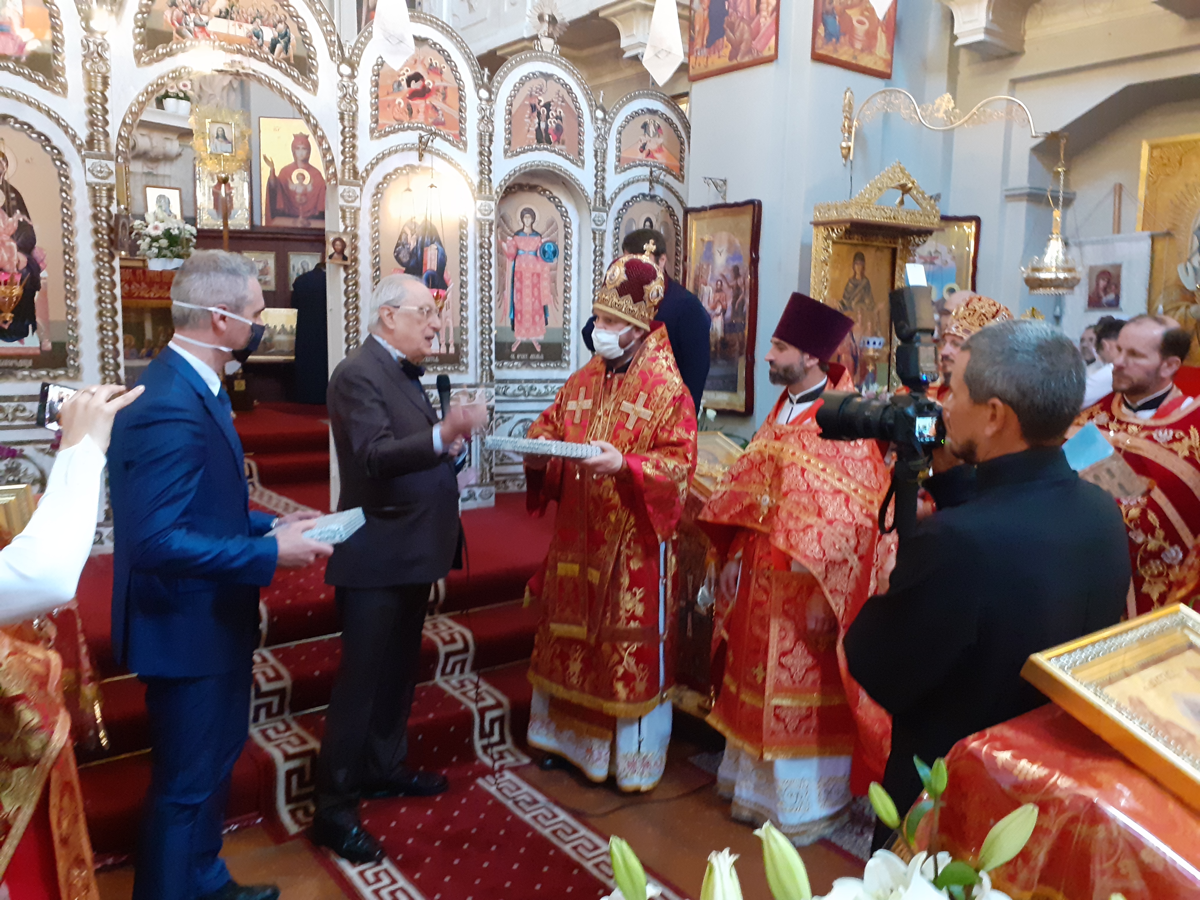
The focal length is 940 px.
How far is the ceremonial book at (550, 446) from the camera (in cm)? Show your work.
Edges: (484, 442), (601, 452)
Real size ≈ 38.2 cm
Size in the image = √((601 - 484)² + (452 - 442)²) = 117 px
Distance from the camera = focal length × real size / size in the image = 940 × 38.2 / 117 = 306.9 cm
